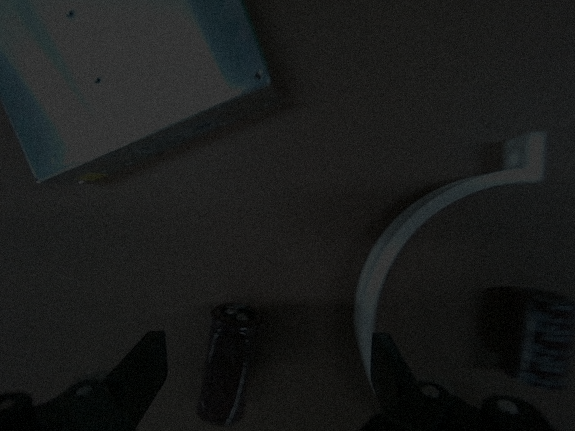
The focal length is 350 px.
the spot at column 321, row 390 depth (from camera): 22 cm.
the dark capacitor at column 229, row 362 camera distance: 19 cm.
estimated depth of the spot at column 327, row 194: 20 cm.
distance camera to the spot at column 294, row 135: 20 cm.
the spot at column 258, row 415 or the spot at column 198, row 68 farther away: The spot at column 258, row 415.
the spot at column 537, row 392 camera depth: 21 cm.
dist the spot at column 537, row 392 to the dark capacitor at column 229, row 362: 18 cm.
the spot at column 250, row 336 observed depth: 19 cm.
